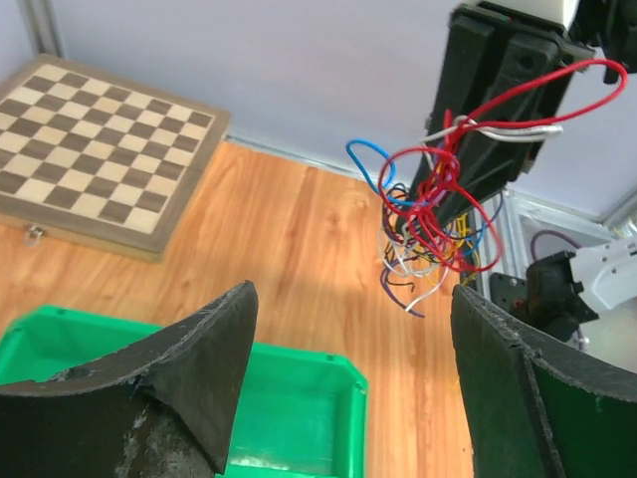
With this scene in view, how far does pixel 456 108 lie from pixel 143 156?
481 millimetres

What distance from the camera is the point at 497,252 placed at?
0.69m

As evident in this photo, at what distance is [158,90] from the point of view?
0.69m

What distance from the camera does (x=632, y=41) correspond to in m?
0.24

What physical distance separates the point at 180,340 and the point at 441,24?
0.62 meters

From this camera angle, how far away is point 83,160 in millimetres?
576

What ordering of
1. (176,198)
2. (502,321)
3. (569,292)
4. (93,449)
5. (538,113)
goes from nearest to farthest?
(93,449), (502,321), (538,113), (569,292), (176,198)

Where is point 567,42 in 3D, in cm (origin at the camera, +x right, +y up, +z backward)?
(13.0, 10.3, -21.3)

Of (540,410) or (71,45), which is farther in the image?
(71,45)

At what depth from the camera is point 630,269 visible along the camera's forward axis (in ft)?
1.41

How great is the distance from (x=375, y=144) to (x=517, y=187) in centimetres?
28.4

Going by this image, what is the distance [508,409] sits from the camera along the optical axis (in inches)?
3.55

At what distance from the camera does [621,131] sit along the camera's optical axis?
0.66m

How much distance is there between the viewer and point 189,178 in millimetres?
599

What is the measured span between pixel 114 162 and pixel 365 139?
0.39 metres

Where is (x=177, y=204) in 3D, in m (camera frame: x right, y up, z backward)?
(-0.178, 0.044, -0.568)

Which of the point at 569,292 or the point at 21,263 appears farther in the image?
the point at 21,263
